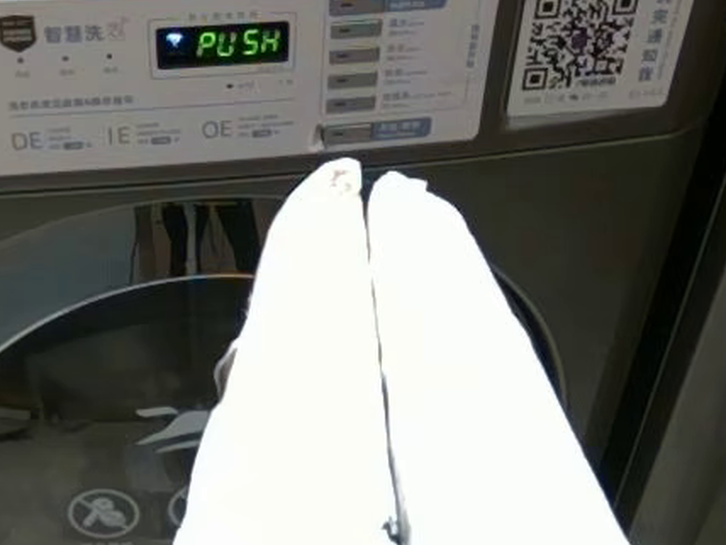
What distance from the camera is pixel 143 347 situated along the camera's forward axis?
2.392 feet

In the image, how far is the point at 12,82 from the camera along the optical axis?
56.5 cm

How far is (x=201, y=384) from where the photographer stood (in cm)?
76.5

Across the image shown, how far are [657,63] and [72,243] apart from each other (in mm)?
360

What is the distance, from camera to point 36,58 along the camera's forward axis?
1.835 ft

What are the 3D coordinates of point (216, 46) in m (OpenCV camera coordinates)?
(-0.079, -0.119, 0.580)

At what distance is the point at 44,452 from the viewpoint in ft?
2.519

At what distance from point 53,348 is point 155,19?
0.252 metres

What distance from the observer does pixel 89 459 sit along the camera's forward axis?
2.564 ft

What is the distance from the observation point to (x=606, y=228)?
0.743 meters

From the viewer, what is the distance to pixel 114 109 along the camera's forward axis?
1.925 ft

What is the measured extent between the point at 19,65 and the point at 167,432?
314 millimetres

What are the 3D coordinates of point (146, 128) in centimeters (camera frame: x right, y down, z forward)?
(-12.0, -7.9, 59.9)

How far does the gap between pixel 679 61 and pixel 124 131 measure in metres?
0.326

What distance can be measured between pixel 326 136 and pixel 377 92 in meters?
0.038

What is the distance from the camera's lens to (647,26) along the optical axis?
2.124 feet

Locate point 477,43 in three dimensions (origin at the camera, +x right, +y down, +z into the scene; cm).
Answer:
(6.0, -12.6, 62.1)

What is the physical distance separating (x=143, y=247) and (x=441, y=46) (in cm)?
21.1
